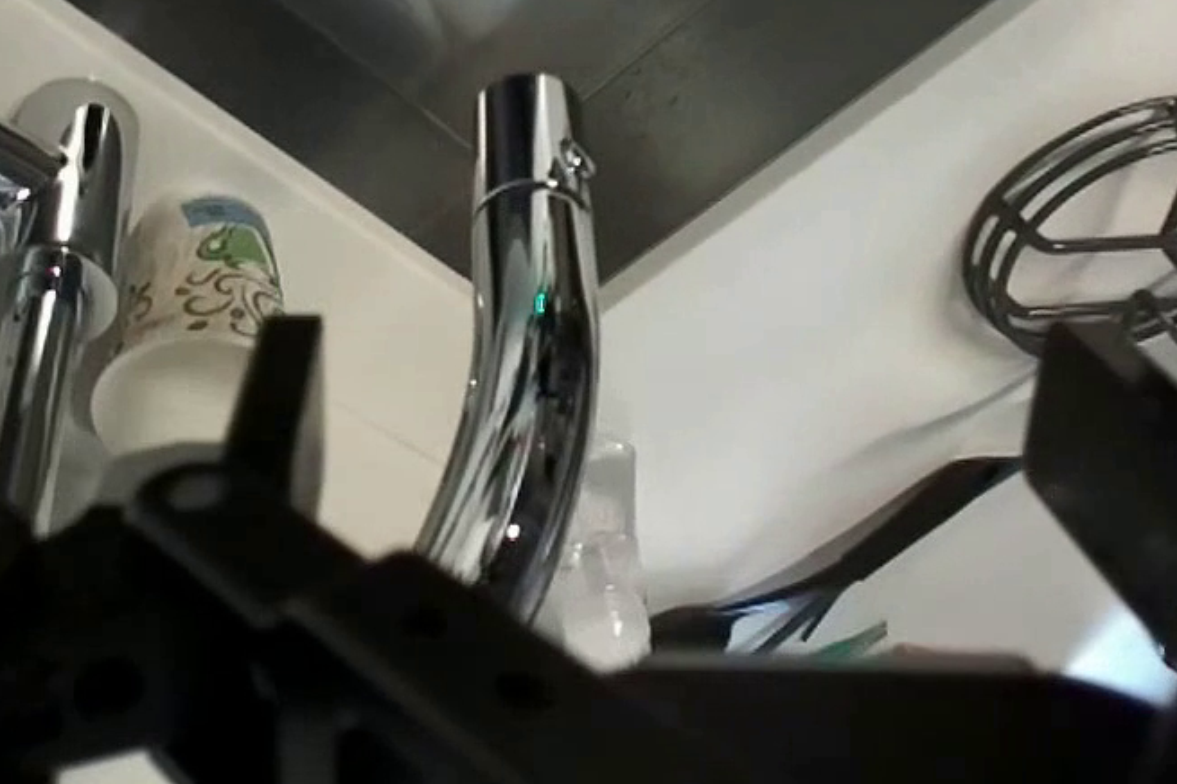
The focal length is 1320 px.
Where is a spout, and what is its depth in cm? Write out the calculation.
Pixel: (495, 527)
Edge pixels: (473, 338), (598, 355)
Apparent span = √((598 - 473)² + (355 - 338)²) = 126 px
True span ≈ 2.7 cm
Depth = focal length · true span / apparent span = 1320 · 2.7 / 126 = 28.3 cm
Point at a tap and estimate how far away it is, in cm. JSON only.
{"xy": [24, 177], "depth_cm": 50.9}
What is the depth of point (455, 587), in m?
0.095
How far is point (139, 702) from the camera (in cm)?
11.6
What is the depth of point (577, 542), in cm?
72.8
